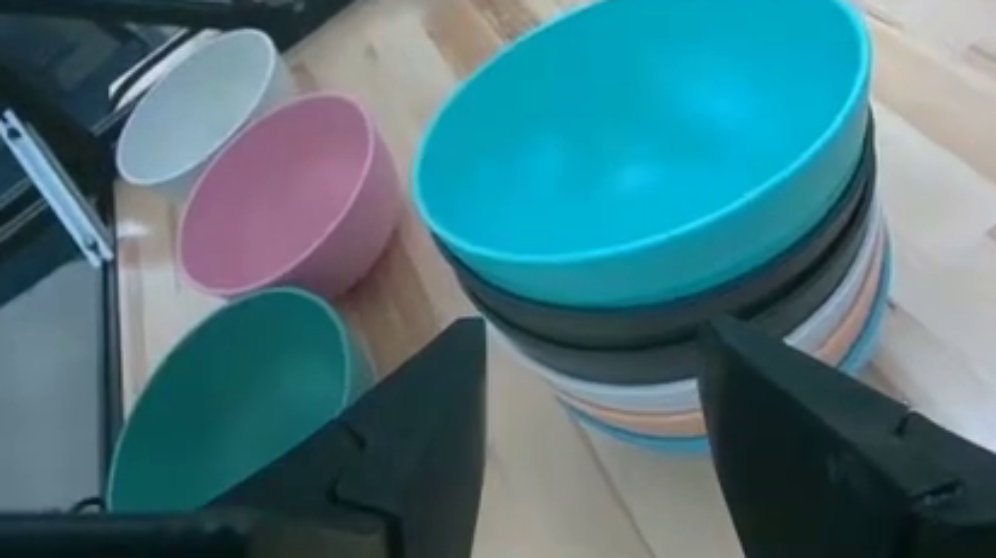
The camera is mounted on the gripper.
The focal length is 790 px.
<question>Distance the end effector must still advance to draw even with the black bowl at (x=646, y=324), in cm?</question>
<answer>9.8</answer>
<question>In order to align with the black bowl at (x=646, y=324), should the arm translate left or right?</question>
<answer>right</answer>
<question>Is it a move to the right to line the TCP up with the cyan-blue bowl at (x=641, y=153)? True or false?</question>
<answer>true</answer>
<question>Estimate how much forward motion is left before the fingertips draw even with the cyan-blue bowl at (x=641, y=153). Answer in cm.</question>
<answer>21.9</answer>
